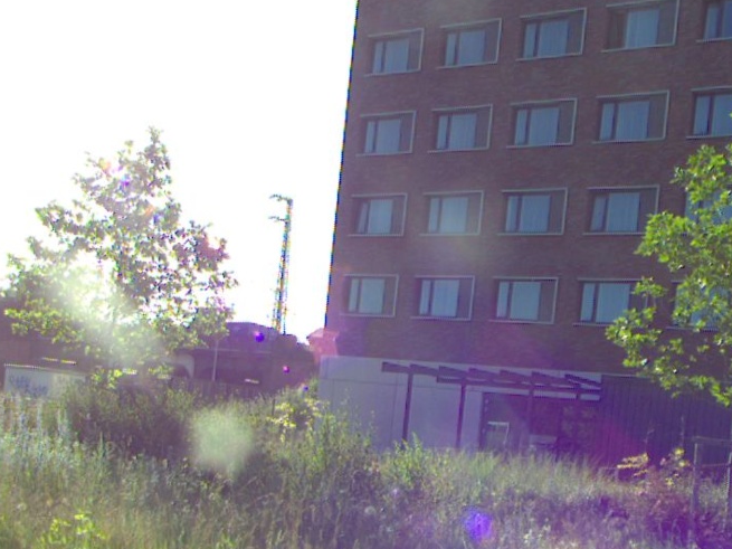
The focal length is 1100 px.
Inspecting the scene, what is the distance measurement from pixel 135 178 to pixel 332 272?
84.4 ft

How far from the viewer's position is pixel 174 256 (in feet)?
58.8

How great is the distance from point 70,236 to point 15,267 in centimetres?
113

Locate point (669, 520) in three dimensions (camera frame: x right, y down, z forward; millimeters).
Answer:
(3440, 2665, 12279)

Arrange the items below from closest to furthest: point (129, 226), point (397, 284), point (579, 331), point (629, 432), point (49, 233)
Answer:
point (129, 226)
point (49, 233)
point (629, 432)
point (579, 331)
point (397, 284)

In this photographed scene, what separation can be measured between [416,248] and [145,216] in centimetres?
2404

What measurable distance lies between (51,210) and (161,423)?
430 cm

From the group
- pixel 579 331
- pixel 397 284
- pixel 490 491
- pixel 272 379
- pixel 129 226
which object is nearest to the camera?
pixel 490 491

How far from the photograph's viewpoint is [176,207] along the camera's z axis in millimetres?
19159

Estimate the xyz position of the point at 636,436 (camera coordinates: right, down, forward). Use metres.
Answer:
(7.12, 4.10, 28.87)

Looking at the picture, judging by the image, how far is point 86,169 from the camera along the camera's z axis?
1830 centimetres

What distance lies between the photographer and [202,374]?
6915 centimetres

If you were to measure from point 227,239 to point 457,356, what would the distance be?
23.0 metres

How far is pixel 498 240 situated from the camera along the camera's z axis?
40269mm

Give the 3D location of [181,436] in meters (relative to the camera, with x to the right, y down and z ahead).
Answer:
(-2.77, 2.32, 16.29)

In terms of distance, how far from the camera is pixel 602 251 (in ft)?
125

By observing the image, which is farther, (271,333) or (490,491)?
(271,333)

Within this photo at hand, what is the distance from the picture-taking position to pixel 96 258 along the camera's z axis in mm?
17786

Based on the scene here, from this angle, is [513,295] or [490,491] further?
[513,295]

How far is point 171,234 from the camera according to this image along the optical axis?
17.2m

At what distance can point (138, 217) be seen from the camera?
654 inches

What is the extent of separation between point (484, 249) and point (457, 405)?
5497mm
